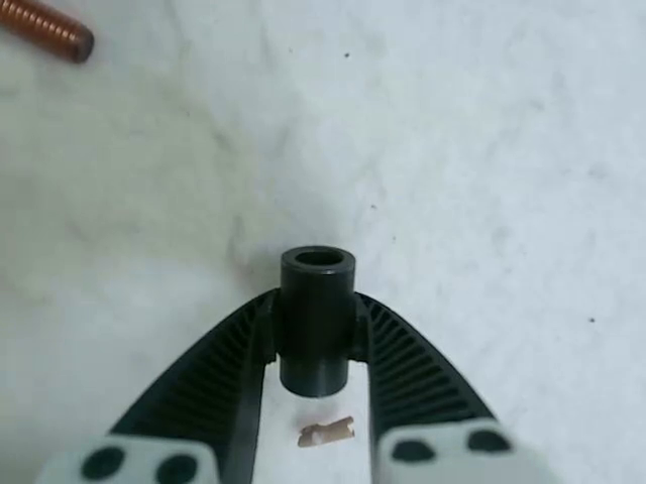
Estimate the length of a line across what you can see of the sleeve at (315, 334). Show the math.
Real size ≈ 4.1 cm
Opposite edges: (315, 245), (315, 397)
Apparent size = 397 − 245 = 152 px
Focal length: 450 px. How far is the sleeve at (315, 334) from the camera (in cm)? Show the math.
Depth = focal length × real size ÷ apparent size = 450 × 4.1 ÷ 152 = 12.1 cm
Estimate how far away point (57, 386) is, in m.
0.149
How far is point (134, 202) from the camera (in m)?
0.132
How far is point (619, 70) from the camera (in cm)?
12.2
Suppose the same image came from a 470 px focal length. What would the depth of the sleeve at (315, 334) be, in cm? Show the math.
Depth = focal length × real size ÷ apparent size = 470 × 4.1 ÷ 152 = 12.7 cm
